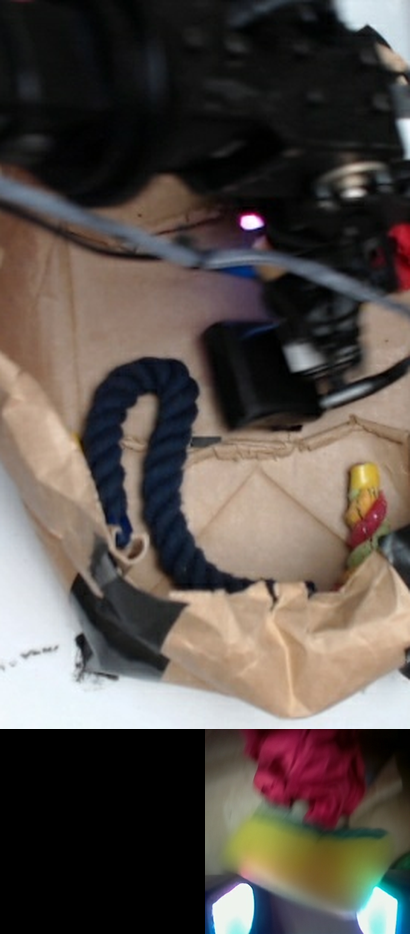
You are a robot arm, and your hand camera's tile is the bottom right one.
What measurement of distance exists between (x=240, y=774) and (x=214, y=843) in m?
0.04

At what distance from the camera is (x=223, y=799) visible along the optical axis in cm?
7.8

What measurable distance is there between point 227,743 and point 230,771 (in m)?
0.02

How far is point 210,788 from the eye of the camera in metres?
0.08

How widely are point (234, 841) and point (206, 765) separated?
0.05m

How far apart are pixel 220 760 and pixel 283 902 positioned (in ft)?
0.29

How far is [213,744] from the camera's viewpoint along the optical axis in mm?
73

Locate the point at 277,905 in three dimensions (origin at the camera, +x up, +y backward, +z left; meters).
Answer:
(-0.042, -0.076, 0.017)

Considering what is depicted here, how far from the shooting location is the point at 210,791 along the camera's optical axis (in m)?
0.08

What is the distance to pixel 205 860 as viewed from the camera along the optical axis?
0.08 meters

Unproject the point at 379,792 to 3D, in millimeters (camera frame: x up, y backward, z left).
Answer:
(21, -77, -39)

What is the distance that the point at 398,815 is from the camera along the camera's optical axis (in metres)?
0.08

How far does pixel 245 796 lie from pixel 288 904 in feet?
0.22

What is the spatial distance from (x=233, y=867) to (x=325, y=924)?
0.06 metres

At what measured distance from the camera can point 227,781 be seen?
77 millimetres

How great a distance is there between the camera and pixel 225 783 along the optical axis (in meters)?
0.08

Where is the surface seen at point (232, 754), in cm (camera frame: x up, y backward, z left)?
(4.4, -7.6, 4.3)

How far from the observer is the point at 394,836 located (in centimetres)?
7.9
